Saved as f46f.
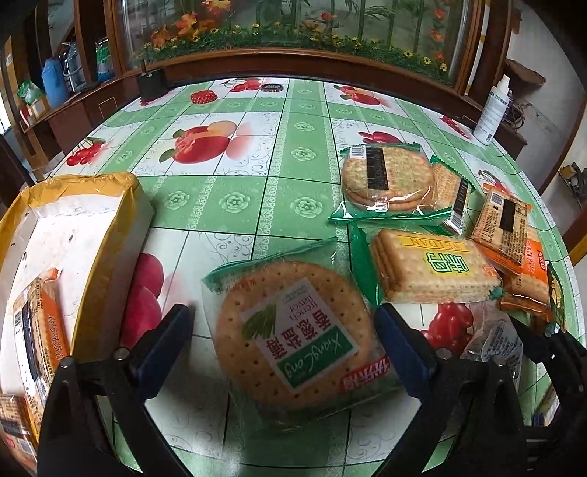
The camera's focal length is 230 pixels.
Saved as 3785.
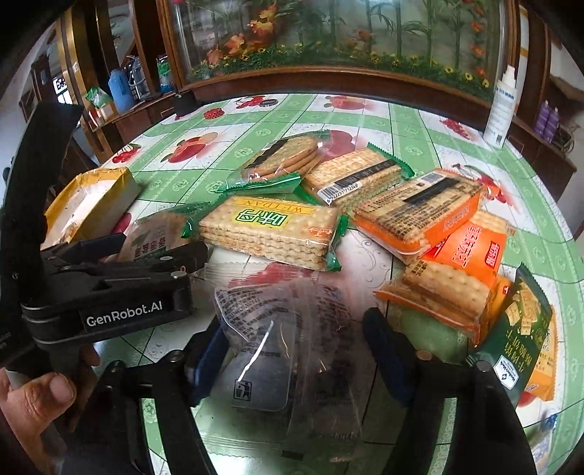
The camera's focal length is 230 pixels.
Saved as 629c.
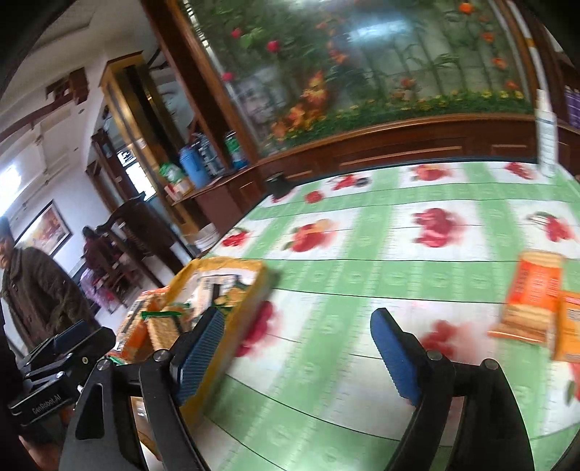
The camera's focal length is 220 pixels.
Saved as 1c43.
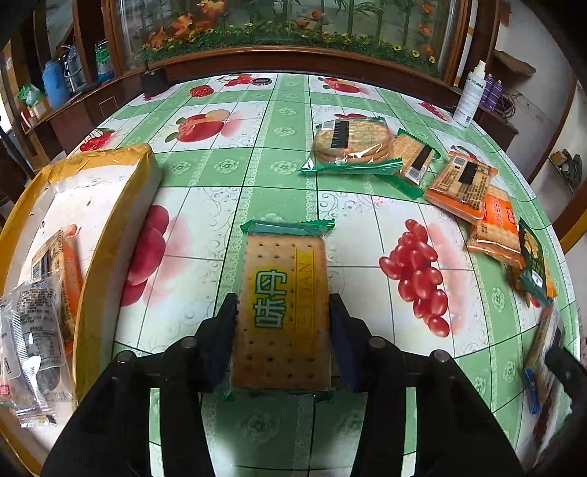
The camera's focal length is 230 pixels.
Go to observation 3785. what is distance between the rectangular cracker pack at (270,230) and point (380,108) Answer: 35.1 centimeters
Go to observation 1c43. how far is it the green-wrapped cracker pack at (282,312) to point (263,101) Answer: 29.9 centimeters
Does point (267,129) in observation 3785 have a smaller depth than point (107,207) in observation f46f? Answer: no
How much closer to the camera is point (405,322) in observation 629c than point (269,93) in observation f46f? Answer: 11.4 centimeters
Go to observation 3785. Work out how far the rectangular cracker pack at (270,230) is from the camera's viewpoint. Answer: 12.9 centimeters
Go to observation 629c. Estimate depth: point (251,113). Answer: 122.0 centimeters
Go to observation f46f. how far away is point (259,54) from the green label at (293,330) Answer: 108.3 centimeters
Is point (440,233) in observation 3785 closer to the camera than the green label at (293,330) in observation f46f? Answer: no
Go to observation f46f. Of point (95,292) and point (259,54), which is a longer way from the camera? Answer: point (259,54)
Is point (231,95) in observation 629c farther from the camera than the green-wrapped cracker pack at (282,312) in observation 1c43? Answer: yes
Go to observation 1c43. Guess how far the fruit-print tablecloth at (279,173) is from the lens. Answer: 18.9 centimeters
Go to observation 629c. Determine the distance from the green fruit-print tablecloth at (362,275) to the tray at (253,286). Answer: 13.4 centimeters
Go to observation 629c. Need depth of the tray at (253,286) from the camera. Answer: 27.3 centimeters
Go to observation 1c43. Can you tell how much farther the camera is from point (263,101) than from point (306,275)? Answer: 16.6 centimeters
